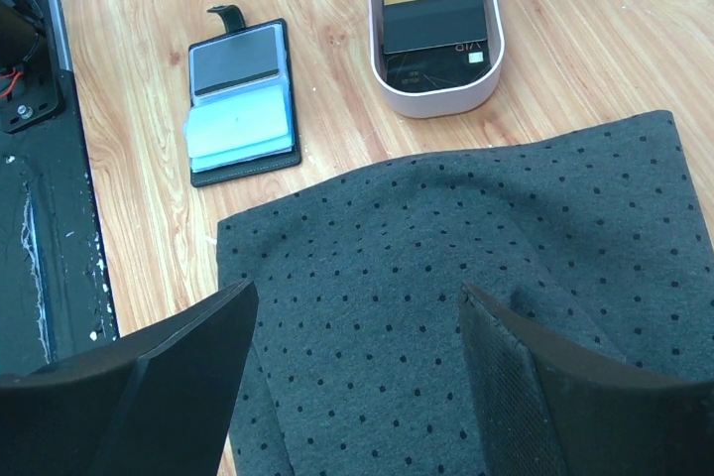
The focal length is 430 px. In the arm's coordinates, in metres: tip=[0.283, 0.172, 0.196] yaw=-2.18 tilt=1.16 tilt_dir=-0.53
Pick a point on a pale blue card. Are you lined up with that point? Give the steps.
Pale blue card: at (240, 129)
Going straight down, the gripper lands at: (392, 323)
Offset right in the picture ≈ -0.137 m
Offset up in the picture ≈ 0.172 m
Picture right, in the arm's axes = (cos(yaw), sin(yaw)) = (cos(-2.18), sin(-2.18)) = (-0.572, -0.820)
Picture up, in the arm's axes = (-sin(yaw), cos(yaw)) = (0.820, -0.572)
Move = offset right × picture right + offset up × picture up = -0.137 × (-0.572, -0.820) + 0.172 × (0.820, -0.572) = (0.219, 0.014) m
Target = tip + move = (0.283, 0.172) + (0.219, 0.014) = (0.502, 0.186) m
Length of the move = √(0.219² + 0.014²) = 0.219 m
Lined up (within 0.02 m)? 0.219 ≥ 0.02, so no
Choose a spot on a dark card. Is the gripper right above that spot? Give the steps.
Dark card: at (236, 67)
Going straight down, the gripper lands at: (392, 323)
Offset right in the picture ≈ -0.150 m
Offset up in the picture ≈ 0.241 m
Picture right, in the arm's axes = (cos(yaw), sin(yaw)) = (cos(-2.18), sin(-2.18)) = (-0.572, -0.820)
Picture up, in the arm's axes = (-sin(yaw), cos(yaw)) = (0.820, -0.572)
Move = offset right × picture right + offset up × picture up = -0.150 × (-0.572, -0.820) + 0.241 × (0.820, -0.572) = (0.283, -0.015) m
Target = tip + move = (0.283, 0.172) + (0.283, -0.015) = (0.566, 0.157) m
Length of the move = √(0.283² + (-0.015)²) = 0.283 m
Lined up (within 0.02 m)? 0.283 ≥ 0.02, so no
